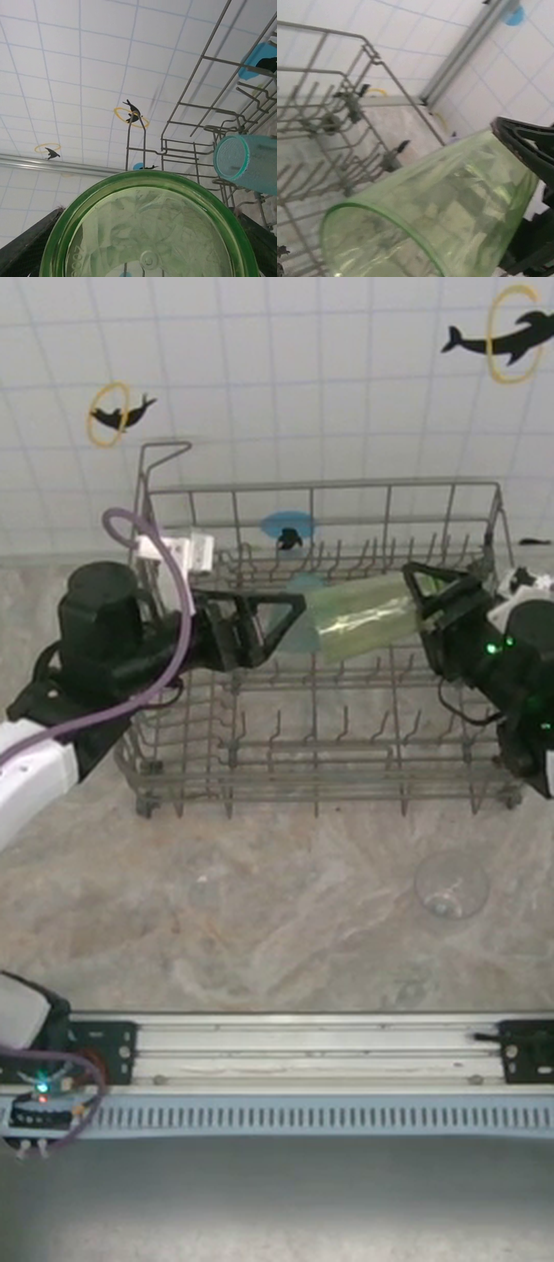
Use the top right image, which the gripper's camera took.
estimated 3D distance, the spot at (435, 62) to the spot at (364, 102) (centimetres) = 19.2
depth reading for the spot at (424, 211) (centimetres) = 17.3
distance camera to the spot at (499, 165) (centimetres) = 22.5
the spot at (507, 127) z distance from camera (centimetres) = 23.0
